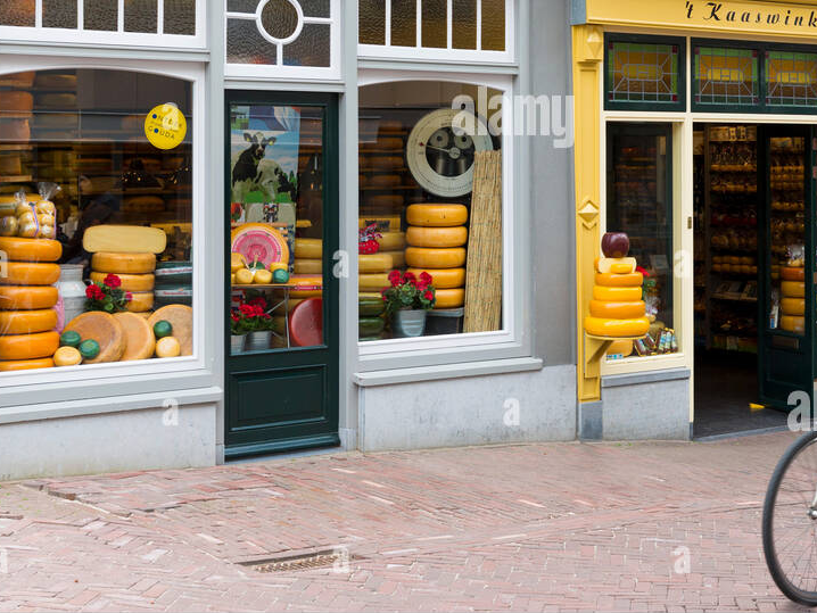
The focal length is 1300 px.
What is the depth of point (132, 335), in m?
8.789
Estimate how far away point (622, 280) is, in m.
10.484
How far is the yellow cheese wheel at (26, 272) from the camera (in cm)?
831.2
